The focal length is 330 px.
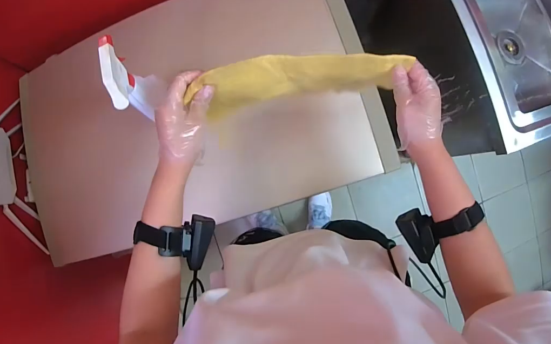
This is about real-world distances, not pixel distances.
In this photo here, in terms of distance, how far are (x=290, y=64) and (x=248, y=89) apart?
3.03 inches

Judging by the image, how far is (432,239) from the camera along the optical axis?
0.372 m

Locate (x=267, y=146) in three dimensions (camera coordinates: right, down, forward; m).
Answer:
(-0.015, -0.051, 0.663)

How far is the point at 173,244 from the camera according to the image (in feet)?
1.232

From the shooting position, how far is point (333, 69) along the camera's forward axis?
364 millimetres

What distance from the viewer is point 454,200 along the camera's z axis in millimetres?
352

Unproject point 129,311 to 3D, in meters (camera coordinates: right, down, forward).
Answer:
(-0.170, 0.160, 0.332)

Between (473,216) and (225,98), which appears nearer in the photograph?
(473,216)

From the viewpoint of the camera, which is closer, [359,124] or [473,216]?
[473,216]

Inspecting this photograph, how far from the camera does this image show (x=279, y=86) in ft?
1.382

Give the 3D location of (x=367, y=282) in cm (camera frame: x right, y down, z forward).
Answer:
(9.2, 11.5, 31.9)

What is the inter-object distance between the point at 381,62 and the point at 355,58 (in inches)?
1.23

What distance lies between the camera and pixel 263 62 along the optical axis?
13.90 inches

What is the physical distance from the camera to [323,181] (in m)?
0.635

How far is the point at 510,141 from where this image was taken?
564 mm

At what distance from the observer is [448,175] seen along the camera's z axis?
1.164 feet

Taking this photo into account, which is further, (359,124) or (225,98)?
(359,124)

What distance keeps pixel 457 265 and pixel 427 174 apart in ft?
0.388

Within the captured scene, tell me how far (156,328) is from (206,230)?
0.465 feet

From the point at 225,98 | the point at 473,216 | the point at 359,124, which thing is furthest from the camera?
the point at 359,124

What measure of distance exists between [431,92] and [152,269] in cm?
37.9

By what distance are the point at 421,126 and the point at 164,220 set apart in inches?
12.37

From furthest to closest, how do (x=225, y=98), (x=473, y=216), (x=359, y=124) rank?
(x=359, y=124)
(x=225, y=98)
(x=473, y=216)
